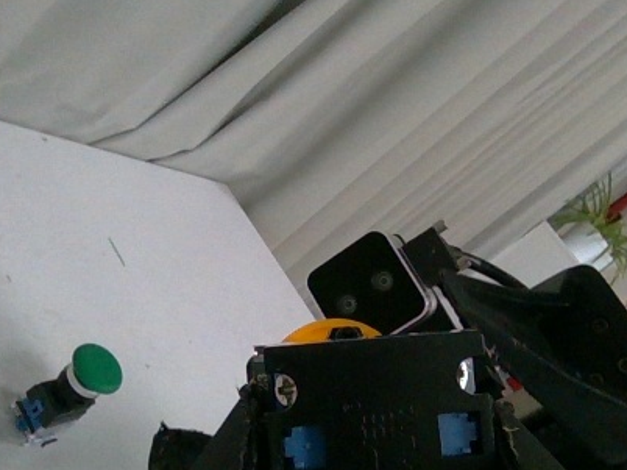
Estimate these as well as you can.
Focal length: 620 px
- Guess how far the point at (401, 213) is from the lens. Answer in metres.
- 1.298 metres.
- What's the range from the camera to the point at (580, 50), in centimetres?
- 110.8 centimetres.
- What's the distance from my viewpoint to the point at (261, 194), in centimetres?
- 104.8 centimetres.
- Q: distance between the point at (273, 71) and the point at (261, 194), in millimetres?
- 274 millimetres.
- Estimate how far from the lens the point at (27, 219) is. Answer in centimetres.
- 56.7 centimetres.
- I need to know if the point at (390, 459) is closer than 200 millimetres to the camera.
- Yes.
